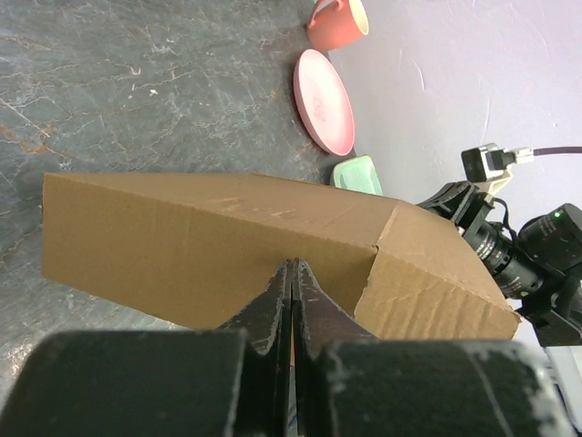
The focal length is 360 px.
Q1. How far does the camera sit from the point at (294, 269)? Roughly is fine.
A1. roughly 13cm

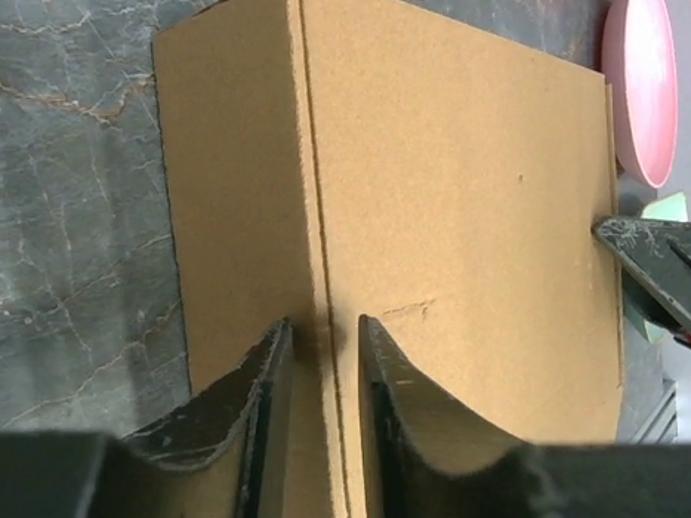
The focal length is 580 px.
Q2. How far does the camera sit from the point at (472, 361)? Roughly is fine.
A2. roughly 21cm

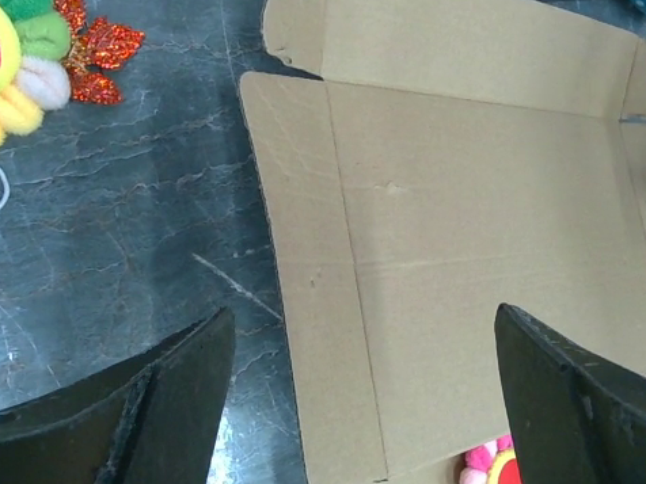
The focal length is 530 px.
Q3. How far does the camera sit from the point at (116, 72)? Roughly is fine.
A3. roughly 23cm

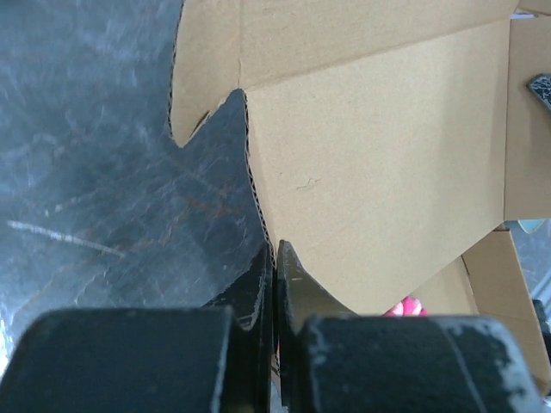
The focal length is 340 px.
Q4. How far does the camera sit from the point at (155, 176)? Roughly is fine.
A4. roughly 25cm

